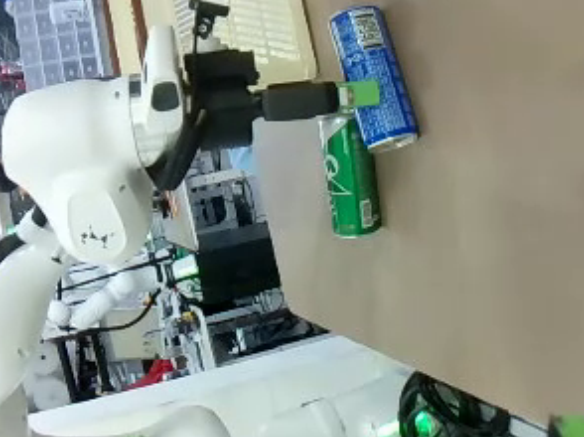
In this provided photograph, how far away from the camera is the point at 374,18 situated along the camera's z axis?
2.084ft

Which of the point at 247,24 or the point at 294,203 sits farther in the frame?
the point at 294,203

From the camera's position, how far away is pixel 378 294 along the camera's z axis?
80.1 centimetres

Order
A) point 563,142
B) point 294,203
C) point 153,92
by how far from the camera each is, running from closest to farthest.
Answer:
point 563,142 < point 153,92 < point 294,203

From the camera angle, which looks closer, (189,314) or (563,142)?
(563,142)

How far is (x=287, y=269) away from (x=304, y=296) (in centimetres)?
8.6

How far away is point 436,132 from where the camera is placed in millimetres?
597

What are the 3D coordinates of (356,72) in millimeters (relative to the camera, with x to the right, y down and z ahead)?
(58, -131, 633)

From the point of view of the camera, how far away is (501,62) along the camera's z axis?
1.572 feet

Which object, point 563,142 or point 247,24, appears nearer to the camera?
point 563,142

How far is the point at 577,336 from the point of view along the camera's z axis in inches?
17.93

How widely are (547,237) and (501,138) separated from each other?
81mm

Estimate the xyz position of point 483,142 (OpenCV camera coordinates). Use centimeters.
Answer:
(14.4, -5.7, 52.4)

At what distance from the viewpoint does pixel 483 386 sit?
603mm

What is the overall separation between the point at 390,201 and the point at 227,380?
1.356 metres

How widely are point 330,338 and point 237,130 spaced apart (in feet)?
5.363

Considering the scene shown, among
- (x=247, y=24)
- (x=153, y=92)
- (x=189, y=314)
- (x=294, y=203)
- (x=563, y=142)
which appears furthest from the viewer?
(x=189, y=314)

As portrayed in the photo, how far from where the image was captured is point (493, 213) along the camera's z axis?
0.532 metres

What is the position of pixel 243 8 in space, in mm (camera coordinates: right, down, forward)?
(-57, -244, 812)

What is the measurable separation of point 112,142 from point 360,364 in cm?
147.9

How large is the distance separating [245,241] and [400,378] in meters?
2.336

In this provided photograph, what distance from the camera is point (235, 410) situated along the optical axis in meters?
1.872

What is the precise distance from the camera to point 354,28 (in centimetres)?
63.3
